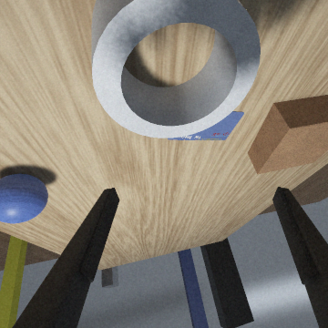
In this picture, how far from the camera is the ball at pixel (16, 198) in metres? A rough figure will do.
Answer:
0.24
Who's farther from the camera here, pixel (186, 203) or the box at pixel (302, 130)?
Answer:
pixel (186, 203)
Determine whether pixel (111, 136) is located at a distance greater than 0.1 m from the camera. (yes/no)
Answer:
Yes.
